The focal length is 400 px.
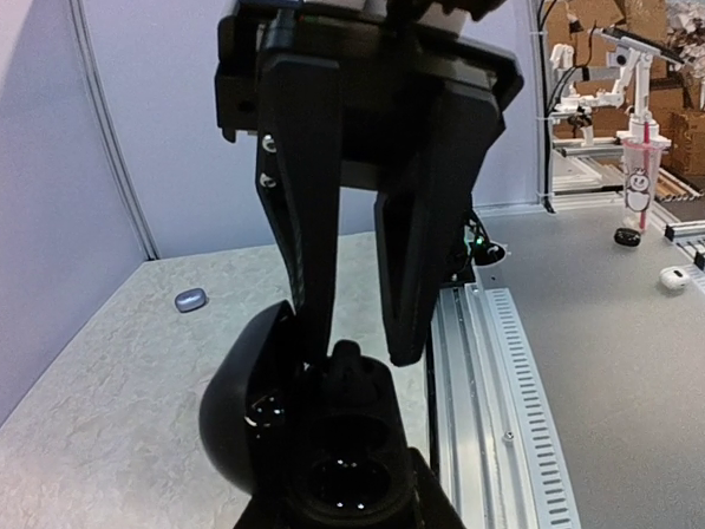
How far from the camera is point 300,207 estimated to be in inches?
3.81

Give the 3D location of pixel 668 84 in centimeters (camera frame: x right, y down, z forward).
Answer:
(300.0, -168.4, 271.9)

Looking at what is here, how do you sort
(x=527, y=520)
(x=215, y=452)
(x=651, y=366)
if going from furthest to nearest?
1. (x=651, y=366)
2. (x=527, y=520)
3. (x=215, y=452)

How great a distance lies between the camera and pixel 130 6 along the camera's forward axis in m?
0.713

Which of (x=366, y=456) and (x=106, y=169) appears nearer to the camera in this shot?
(x=366, y=456)

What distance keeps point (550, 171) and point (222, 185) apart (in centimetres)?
76.3

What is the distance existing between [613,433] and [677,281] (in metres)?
0.312

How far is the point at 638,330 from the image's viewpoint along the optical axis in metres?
0.455

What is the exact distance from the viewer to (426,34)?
4.27 inches

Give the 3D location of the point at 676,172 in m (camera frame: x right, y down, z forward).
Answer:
(2.981, -0.827, 2.809)

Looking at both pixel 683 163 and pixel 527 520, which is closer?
pixel 527 520

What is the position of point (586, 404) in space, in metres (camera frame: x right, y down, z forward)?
(0.264, 0.159, 0.384)

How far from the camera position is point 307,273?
0.099 metres

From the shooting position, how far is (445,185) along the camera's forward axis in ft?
0.344

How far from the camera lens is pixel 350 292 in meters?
0.681

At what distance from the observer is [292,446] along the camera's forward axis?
7.4cm

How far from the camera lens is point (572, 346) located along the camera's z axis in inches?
18.33

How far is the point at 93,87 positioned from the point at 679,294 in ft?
4.276

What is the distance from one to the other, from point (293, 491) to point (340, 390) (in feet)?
0.100

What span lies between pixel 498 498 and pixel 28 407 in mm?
732

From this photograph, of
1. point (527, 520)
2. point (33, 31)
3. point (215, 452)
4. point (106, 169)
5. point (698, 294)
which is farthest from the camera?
point (106, 169)

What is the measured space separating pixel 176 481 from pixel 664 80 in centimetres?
437.6

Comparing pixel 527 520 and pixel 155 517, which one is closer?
pixel 527 520
